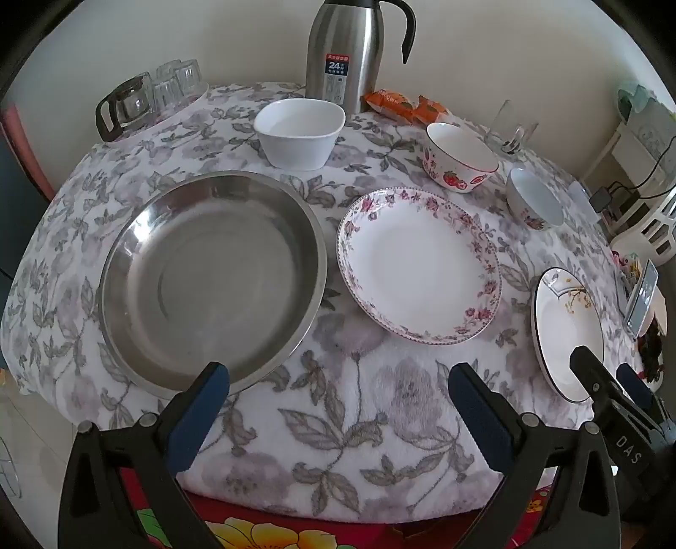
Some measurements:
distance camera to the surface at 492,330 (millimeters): 240
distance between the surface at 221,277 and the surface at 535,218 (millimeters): 391
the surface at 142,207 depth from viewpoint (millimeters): 219
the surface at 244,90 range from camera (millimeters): 410
